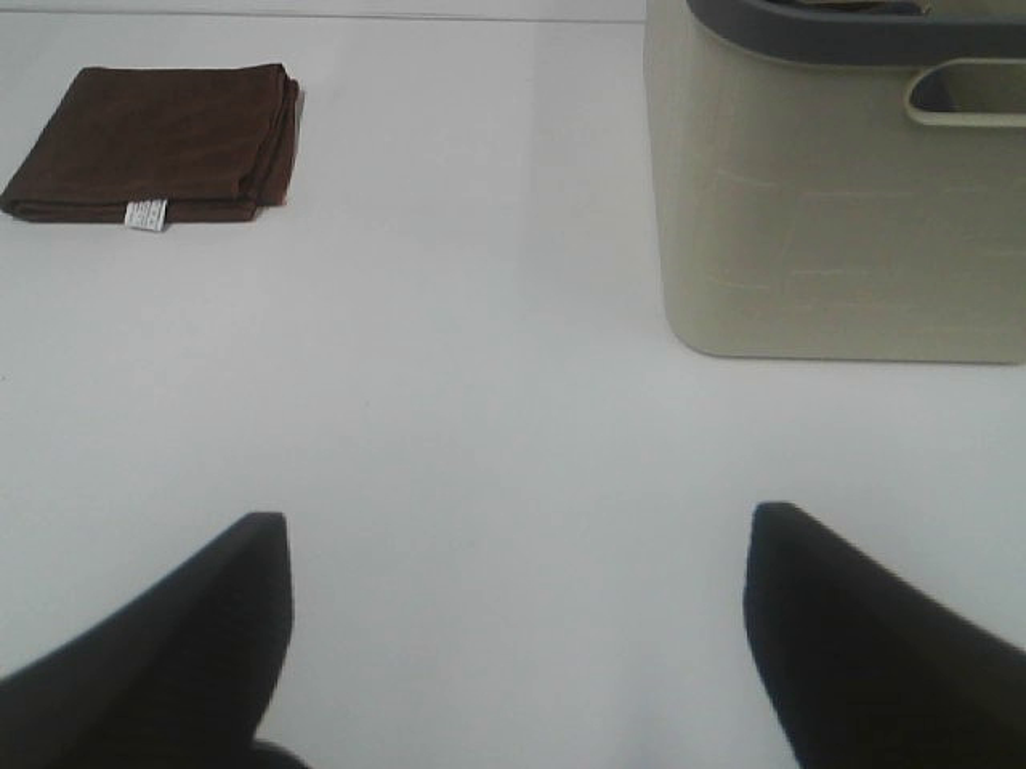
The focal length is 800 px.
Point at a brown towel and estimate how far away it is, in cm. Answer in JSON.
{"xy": [201, 140], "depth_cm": 55.6}
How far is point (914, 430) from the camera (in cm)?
42.8
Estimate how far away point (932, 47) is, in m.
0.293
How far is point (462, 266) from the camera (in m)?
0.507
